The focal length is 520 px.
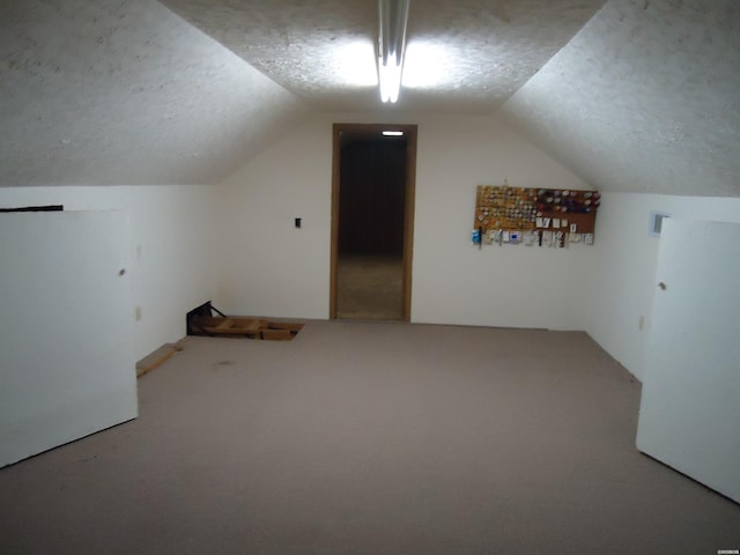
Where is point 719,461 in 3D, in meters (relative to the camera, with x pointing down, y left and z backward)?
(0.94, -1.78, -2.67)

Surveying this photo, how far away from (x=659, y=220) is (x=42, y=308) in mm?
4255

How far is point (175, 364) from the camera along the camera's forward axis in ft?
14.1

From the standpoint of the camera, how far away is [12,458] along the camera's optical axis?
2.75m

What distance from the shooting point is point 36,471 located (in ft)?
8.88

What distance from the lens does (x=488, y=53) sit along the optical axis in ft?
9.90

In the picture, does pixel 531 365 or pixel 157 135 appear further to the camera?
pixel 531 365

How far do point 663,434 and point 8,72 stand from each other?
360 cm

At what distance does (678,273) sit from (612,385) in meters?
1.54

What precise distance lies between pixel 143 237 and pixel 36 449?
6.20 feet

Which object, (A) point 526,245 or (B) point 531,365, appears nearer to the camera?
(B) point 531,365

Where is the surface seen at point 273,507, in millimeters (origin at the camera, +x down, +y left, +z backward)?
(1077, 453, -2457)

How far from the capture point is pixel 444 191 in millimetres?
5590

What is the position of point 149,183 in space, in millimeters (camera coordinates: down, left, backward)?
(-770, 1799, -4277)

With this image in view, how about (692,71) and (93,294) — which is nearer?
(692,71)

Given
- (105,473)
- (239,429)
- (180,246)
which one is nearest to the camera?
(105,473)

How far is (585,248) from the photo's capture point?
5.54 meters

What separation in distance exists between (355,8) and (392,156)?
836 cm

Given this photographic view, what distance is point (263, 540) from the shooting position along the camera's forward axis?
7.30 feet

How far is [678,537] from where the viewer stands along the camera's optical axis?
233 cm

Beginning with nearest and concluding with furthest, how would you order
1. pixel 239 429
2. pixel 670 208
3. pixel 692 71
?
pixel 692 71 → pixel 239 429 → pixel 670 208

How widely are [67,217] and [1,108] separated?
2.70ft

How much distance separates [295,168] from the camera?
568 centimetres
